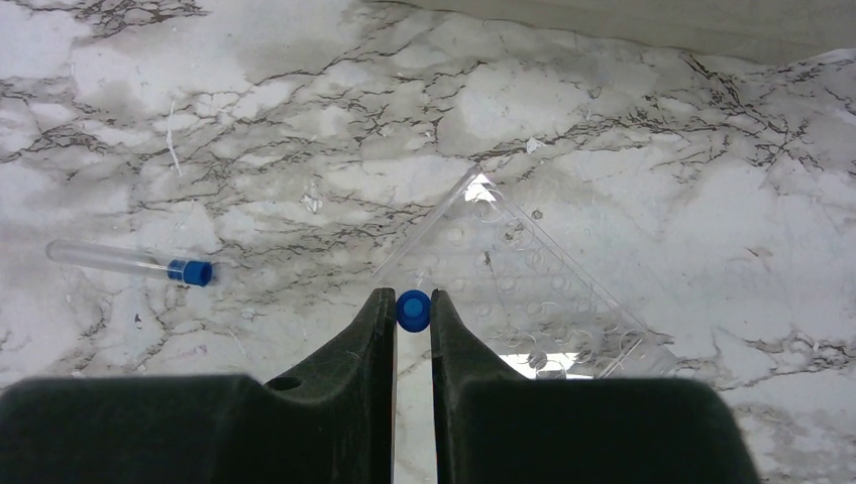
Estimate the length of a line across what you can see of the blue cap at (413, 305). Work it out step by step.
Physical span ~ 1.4 cm
Edges: (413, 289), (413, 332)
Span in pixels = 332 - 289 = 43 px
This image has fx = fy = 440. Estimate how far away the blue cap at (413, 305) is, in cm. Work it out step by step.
Distance from the camera = focal length * physical span / span in pixels = 440 * 1.4 / 43 = 14.3 cm
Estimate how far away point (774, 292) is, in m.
0.237
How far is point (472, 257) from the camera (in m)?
0.236
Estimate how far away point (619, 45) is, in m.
0.232
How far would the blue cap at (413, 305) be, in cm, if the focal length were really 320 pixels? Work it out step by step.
Distance from the camera = focal length * physical span / span in pixels = 320 * 1.4 / 43 = 10.4 cm
